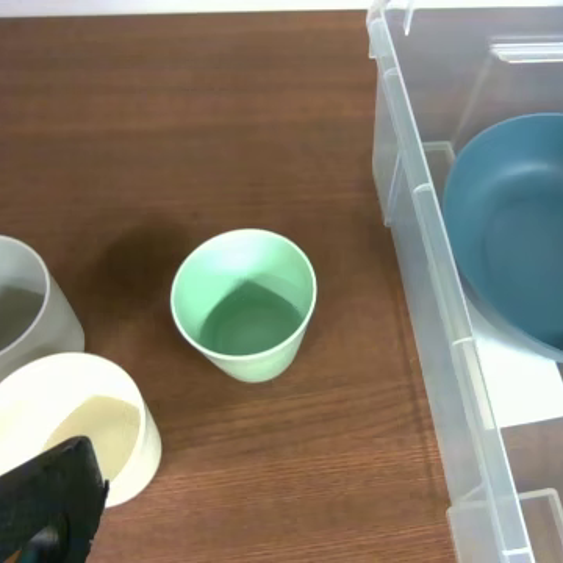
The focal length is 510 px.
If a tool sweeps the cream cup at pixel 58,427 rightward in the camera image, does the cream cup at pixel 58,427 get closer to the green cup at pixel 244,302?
yes
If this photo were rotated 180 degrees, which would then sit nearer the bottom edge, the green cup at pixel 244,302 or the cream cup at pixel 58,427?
the green cup
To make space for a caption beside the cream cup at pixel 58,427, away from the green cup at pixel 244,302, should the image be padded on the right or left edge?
left
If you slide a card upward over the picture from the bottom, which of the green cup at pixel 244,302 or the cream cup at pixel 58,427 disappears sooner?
the cream cup
